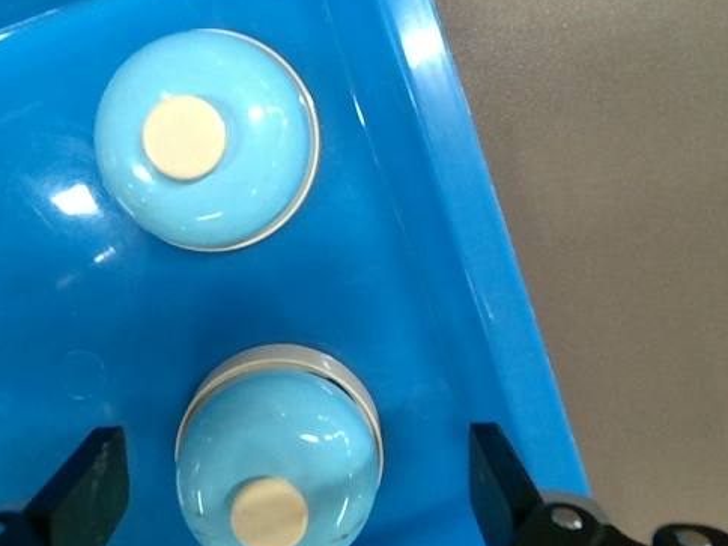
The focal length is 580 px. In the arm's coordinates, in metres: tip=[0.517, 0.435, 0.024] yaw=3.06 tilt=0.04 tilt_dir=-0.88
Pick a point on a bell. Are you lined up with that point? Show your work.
Bell: at (280, 477)
Spot straight below the gripper: (297, 435)
Offset right in the image ~ -0.003 m
Offset up in the image ~ -0.004 m
Image right, in the arm's axes = (cos(yaw), sin(yaw)) = (cos(3.06), sin(3.06)) = (-0.997, 0.082)
Image up, in the arm's axes = (-sin(yaw), cos(yaw)) = (-0.082, -0.997)
Move = offset right * image right + offset up * image up = -0.003 * (-0.997, 0.082) + (-0.004) * (-0.082, -0.997) = (0.003, 0.004) m
Target = tip + move = (0.517, 0.435) + (0.003, 0.004) = (0.520, 0.439) m
Length of the move = sqrt(0.003**2 + 0.004**2) = 0.005 m
Lined up (within 0.02 m)? 0.005 < 0.02, so yes
